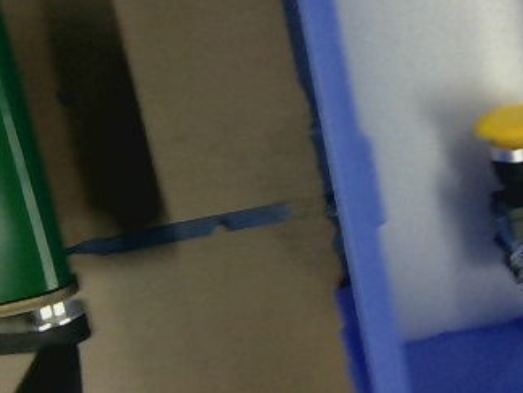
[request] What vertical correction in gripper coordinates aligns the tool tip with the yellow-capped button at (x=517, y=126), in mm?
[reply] Up: 21 millimeters.
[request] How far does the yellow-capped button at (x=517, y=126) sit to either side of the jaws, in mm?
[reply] Right: 105 millimeters.
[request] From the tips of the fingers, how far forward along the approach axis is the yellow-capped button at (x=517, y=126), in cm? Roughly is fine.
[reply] 17 centimeters.
